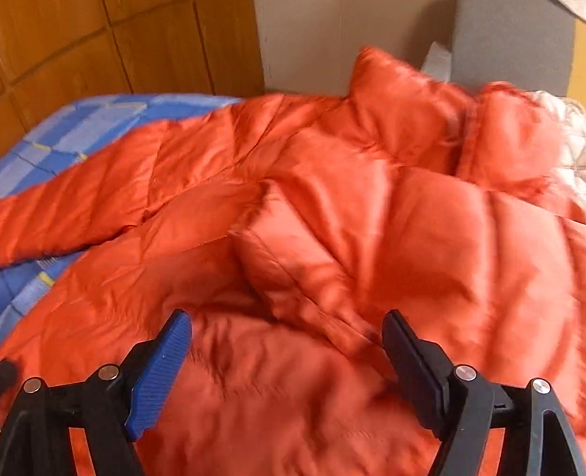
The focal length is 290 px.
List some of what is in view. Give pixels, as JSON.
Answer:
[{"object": "grey chair", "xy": [509, 26]}]

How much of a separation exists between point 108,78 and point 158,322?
37.41 inches

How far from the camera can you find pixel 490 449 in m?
0.089

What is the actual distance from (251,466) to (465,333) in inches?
4.39

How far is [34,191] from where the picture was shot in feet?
0.955

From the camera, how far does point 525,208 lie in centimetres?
15.1

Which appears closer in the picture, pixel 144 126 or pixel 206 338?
pixel 206 338

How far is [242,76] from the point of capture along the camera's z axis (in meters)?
1.239

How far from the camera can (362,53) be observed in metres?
0.244

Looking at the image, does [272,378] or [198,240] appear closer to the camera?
[272,378]

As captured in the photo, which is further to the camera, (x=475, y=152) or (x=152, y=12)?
(x=152, y=12)

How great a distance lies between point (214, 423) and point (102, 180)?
0.829 feet

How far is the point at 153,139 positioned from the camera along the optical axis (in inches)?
11.02

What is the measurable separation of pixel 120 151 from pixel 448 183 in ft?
1.024

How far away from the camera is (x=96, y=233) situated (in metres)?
0.212

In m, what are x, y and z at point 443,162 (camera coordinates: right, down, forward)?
(0.117, -0.059, 0.203)

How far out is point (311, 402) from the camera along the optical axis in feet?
0.385

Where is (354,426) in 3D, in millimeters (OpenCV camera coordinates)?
(28, 84, 110)
